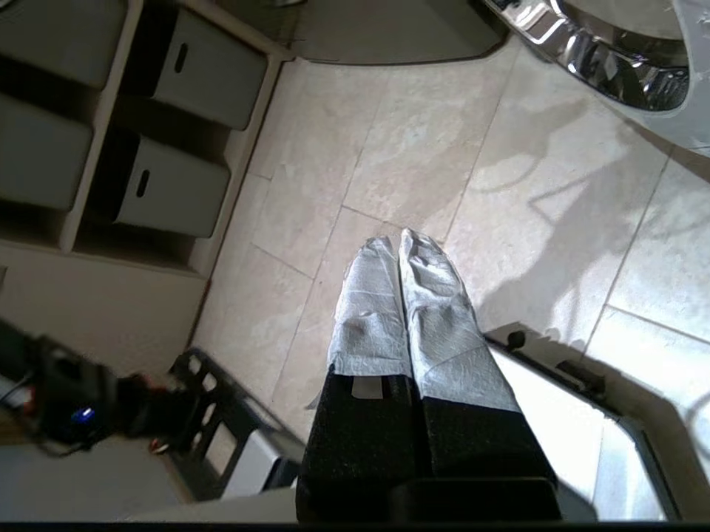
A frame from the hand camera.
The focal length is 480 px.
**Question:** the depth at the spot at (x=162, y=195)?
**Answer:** Approx. 1.413 m.

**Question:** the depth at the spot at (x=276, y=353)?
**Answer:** Approx. 1.326 m.

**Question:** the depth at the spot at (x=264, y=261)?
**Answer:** Approx. 1.437 m.

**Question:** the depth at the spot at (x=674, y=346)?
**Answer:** Approx. 0.691 m.

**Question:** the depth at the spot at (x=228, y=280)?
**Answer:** Approx. 1.558 m.

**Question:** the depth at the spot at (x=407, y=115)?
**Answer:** Approx. 1.131 m.

